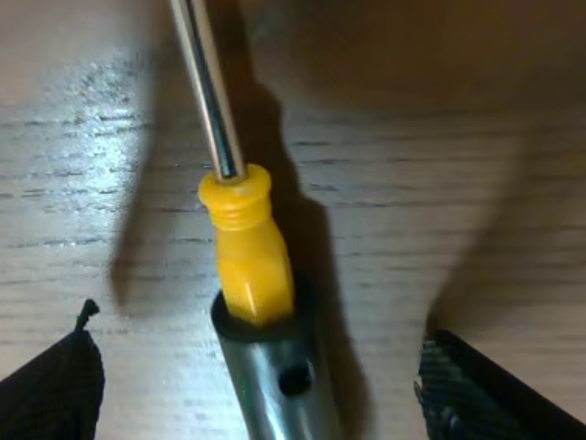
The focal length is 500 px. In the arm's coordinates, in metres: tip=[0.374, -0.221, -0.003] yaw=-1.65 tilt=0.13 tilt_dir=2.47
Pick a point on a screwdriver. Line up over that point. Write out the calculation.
Screwdriver: at (264, 312)
Going straight down, the gripper lands at: (256, 371)
Error right in the picture ≈ 0.001 m
Error up in the picture ≈ 0.022 m
Picture right, in the arm's axes = (cos(yaw), sin(yaw)) = (cos(-1.65), sin(-1.65)) = (-0.079, -0.997)
Picture up, in the arm's axes = (-sin(yaw), cos(yaw)) = (0.997, -0.079)
Move = error right × picture right + error up × picture up = 0.001 × (-0.079, -0.997) + 0.022 × (0.997, -0.079) = (0.022, -0.003) m
Target = tip + move = (0.374, -0.221) + (0.022, -0.003) = (0.396, -0.224) m
Length of the move = √(0.022² + (-0.003)²) = 0.022 m
Lined up before moving (within 0.02 m)? 0.022 ≥ 0.02, so no
